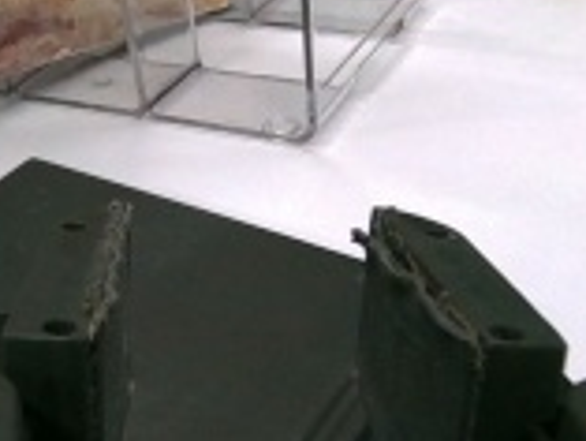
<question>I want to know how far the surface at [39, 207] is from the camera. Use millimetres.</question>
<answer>237mm</answer>
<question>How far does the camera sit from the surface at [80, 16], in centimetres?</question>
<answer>37.0cm</answer>
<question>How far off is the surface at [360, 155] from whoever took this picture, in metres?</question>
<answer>0.315m</answer>
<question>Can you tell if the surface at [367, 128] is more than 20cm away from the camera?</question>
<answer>Yes</answer>
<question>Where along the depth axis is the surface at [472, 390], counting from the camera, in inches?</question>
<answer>2.9in</answer>
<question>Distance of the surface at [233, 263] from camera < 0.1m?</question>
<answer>No</answer>
